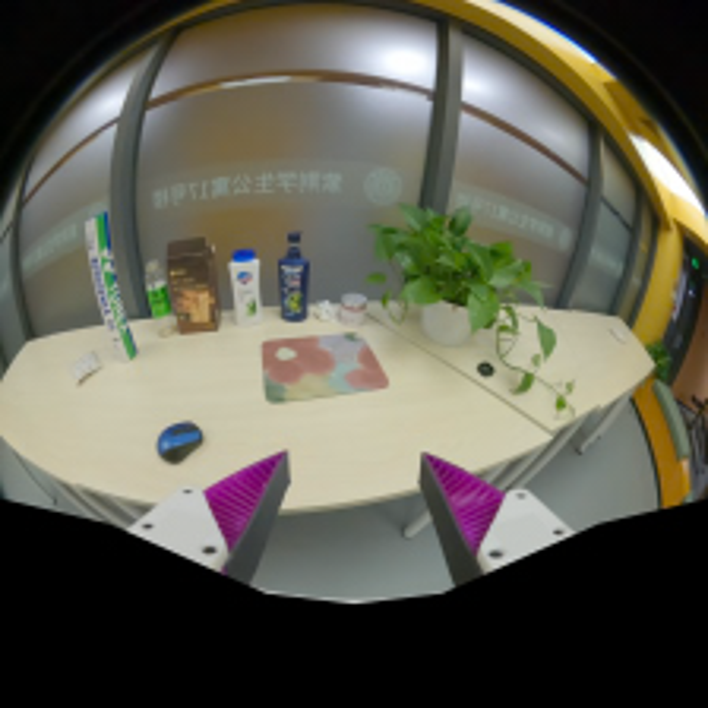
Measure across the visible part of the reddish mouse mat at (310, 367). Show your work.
True span ≈ 25.4 cm
Edge pixels: (262, 372), (376, 362)
Span in pixels = √((376 - 262)² + (372 - 362)²) = 114 px
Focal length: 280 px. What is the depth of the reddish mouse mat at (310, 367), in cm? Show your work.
Depth = focal length × true span / span in pixels = 280 × 25.4 / 114 = 62.4 cm
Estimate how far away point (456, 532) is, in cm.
8.2
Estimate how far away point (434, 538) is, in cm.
95.1
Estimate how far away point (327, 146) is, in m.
0.627
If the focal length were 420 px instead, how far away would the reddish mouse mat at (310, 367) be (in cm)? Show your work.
Depth = focal length × true span / span in pixels = 420 × 25.4 / 114 = 93.6 cm
